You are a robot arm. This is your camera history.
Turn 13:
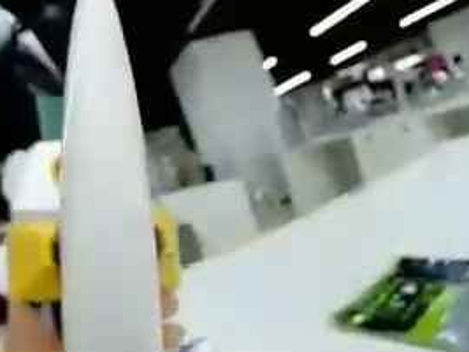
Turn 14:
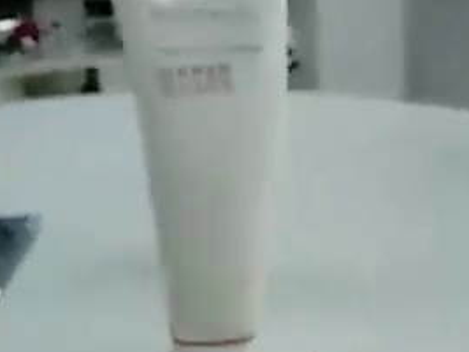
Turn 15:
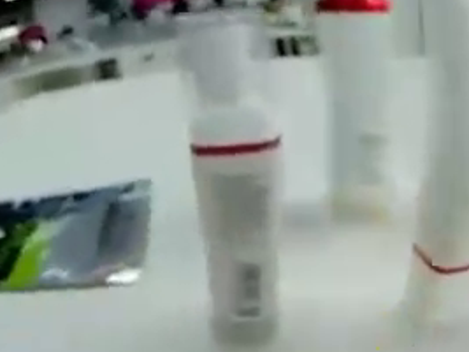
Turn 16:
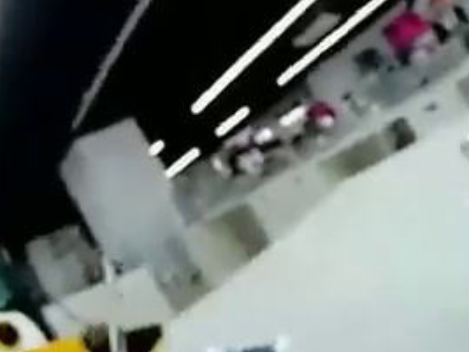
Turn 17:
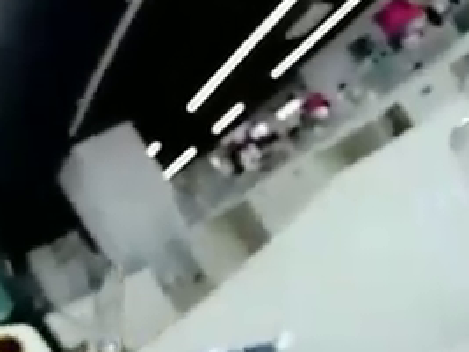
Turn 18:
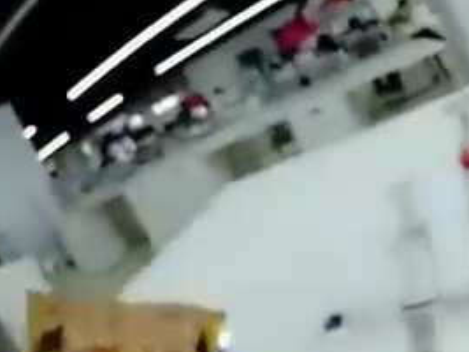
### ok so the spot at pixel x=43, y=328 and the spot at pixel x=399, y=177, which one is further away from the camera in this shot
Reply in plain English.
Between the spot at pixel x=43, y=328 and the spot at pixel x=399, y=177, the one lying at greater depth is the spot at pixel x=399, y=177.

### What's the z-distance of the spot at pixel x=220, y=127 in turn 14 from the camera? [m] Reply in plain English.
The distance from the camera to the spot at pixel x=220, y=127 in turn 14 comes out to 0.12m.

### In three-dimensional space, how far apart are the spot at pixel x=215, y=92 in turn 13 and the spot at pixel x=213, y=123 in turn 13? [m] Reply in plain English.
The direct distance between the spot at pixel x=215, y=92 in turn 13 and the spot at pixel x=213, y=123 in turn 13 works out to 0.43m.

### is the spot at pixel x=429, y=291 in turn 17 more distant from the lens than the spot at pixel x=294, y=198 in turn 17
no

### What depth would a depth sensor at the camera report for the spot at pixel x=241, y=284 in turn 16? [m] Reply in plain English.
Along the camera's viewing axis, the spot at pixel x=241, y=284 in turn 16 is 0.63m out.

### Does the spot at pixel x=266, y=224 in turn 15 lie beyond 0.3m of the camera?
no

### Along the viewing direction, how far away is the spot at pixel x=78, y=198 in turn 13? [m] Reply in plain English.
The spot at pixel x=78, y=198 in turn 13 has a depth from the camera of 0.08m.

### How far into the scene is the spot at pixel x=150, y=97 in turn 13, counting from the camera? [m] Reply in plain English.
As far as I can tell, the spot at pixel x=150, y=97 in turn 13 is 5.47m from the camera.

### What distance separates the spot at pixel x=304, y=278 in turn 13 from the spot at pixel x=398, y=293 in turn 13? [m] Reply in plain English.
A string stretched from the spot at pixel x=304, y=278 in turn 13 to the spot at pixel x=398, y=293 in turn 13 would measure 0.13m.

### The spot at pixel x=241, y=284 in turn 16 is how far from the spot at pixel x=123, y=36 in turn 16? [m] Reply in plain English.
A string stretched from the spot at pixel x=123, y=36 in turn 16 to the spot at pixel x=241, y=284 in turn 16 would measure 3.18m.

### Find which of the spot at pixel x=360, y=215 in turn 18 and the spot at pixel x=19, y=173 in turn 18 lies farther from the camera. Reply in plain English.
As for the spot at pixel x=360, y=215 in turn 18 and the spot at pixel x=19, y=173 in turn 18, the farther away is the spot at pixel x=19, y=173 in turn 18.

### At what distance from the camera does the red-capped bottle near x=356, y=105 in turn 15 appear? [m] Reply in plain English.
From the lens, the red-capped bottle near x=356, y=105 in turn 15 is about 0.20m away.

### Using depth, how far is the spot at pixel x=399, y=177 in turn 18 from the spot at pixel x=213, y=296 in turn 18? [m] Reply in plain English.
The real-world distance between the spot at pixel x=399, y=177 in turn 18 and the spot at pixel x=213, y=296 in turn 18 is approximately 0.38m.

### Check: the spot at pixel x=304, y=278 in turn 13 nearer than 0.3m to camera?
no

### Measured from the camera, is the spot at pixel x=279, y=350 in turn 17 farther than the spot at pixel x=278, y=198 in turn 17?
no

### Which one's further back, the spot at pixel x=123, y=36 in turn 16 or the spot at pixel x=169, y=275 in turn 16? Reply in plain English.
For the spot at pixel x=123, y=36 in turn 16 versus the spot at pixel x=169, y=275 in turn 16, the deeper object is the spot at pixel x=169, y=275 in turn 16.

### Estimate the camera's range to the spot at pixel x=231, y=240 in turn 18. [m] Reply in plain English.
Seen from the camera, the spot at pixel x=231, y=240 in turn 18 lies at a depth of 0.74m.

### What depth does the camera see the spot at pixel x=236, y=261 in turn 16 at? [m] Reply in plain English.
From where the picture was taken, the spot at pixel x=236, y=261 in turn 16 is about 3.59m away.

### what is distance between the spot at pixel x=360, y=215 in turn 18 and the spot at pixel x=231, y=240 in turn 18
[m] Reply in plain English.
Measured in 3D, the distance from the spot at pixel x=360, y=215 in turn 18 to the spot at pixel x=231, y=240 in turn 18 is 0.28m.

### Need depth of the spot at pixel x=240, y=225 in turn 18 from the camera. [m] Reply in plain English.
The distance from the camera to the spot at pixel x=240, y=225 in turn 18 comes out to 0.79m.

